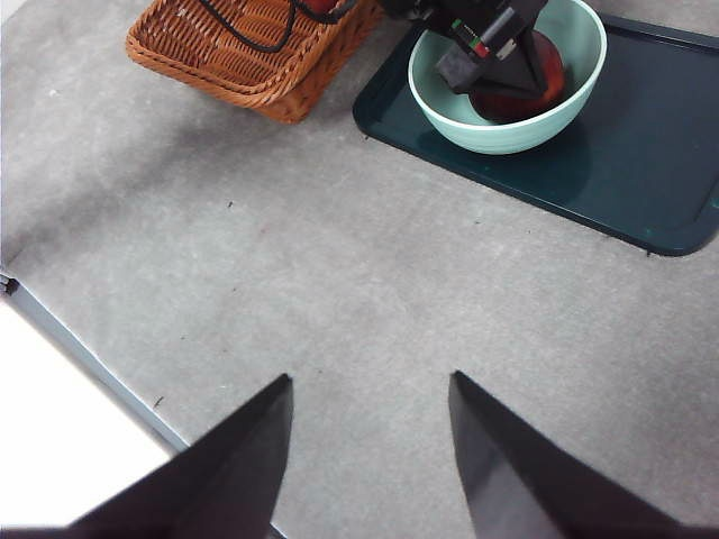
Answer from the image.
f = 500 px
The estimated distance from the grey worktop near (337, 281) to the spot at pixel (239, 509) is 265mm.
From where the picture was taken, the grey worktop near (337, 281) is about 350mm away.
The estimated distance from the spot at pixel (504, 457) to the spot at pixel (198, 58) is 490mm.
The photo places the spot at pixel (619, 459) at a depth of 261mm.
